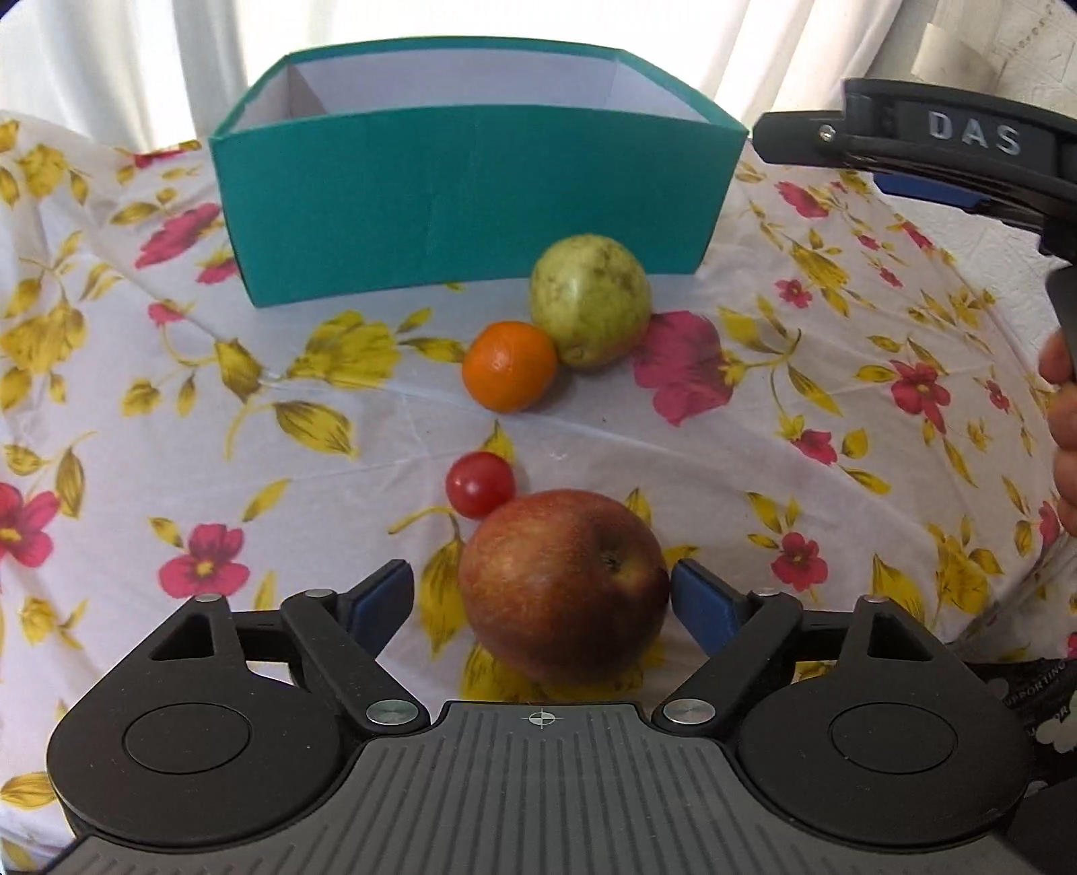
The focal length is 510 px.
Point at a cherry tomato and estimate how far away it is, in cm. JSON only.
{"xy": [480, 483], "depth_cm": 18.6}
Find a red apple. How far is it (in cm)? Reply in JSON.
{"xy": [564, 584], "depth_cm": 13.0}
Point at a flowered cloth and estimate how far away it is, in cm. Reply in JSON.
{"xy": [202, 438], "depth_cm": 19.9}
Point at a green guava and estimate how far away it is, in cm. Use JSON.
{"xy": [591, 301], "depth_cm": 21.1}
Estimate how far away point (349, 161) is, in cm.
19.5
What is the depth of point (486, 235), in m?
0.254
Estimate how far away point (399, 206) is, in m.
0.225
